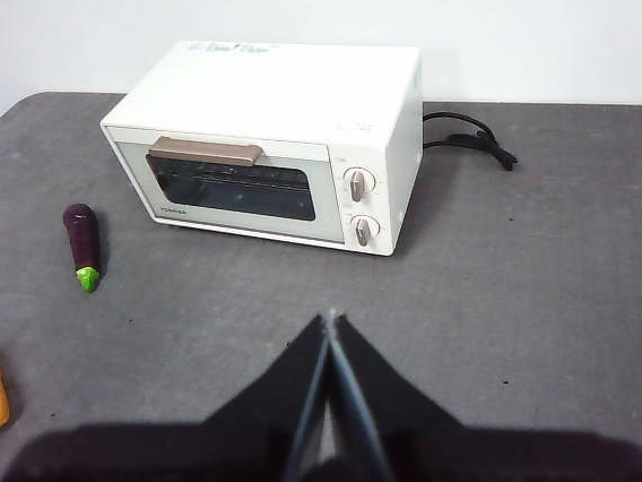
Query: what depth is the surface at (58,68) at
(in cm) Return JSON.
Result: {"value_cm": 108.1}
Query: how far away is the oven near (291,94) from the camera in this shot
(in cm) Return JSON.
Result: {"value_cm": 61.3}
Query: Give me the depth of the surface at (627,425). (in cm) Return JSON.
Result: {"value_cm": 50.2}
Query: depth check: the surface at (416,113) beyond the surface at (395,381)? Return JSON.
Result: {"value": true}
Query: Tell me the distance between the camera and the surface at (136,308). (in cm) Return JSON.
Result: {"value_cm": 68.7}
Query: Which of the surface at (228,255) and the surface at (328,211) is the camera farther from? Return JSON.
Result: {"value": "surface at (228,255)"}
Query: In the actual world, the oven near (291,94) is how far from the surface at (228,255) in cm? Return JSON.
Result: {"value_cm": 24.8}
